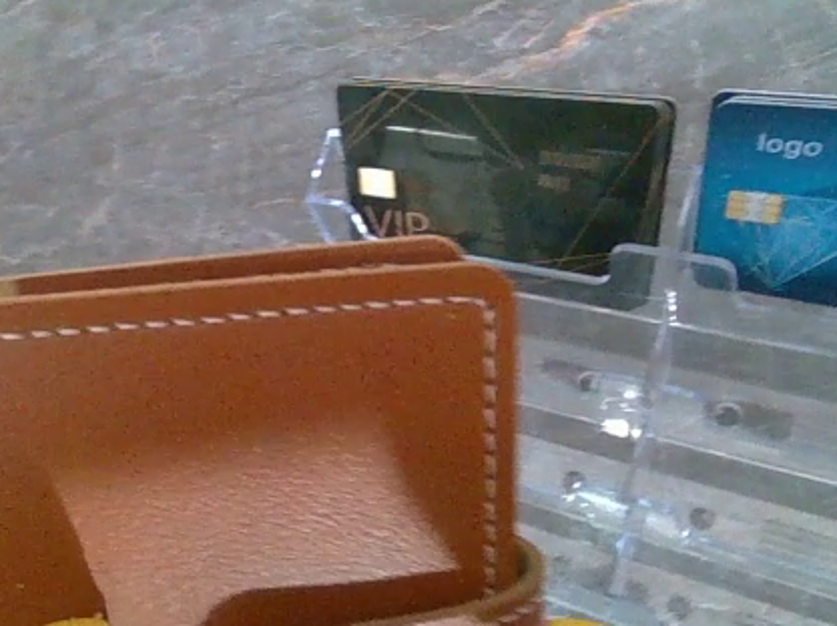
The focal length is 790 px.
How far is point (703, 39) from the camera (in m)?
0.298
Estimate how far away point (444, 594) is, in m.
0.091
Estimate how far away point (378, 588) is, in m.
0.090
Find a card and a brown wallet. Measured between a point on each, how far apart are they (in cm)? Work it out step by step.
Card: at (542, 179), depth ≈ 19.5 cm
Brown wallet: at (237, 454), depth ≈ 8.6 cm
Offset in the image plane ≈ 8.4 cm
Depth offset = 19.5 - 8.6 = 10.9 cm
Total distance = √(offset in the image plane² + depth offset²) = √(8.4² + 10.9²) = 13.8 cm
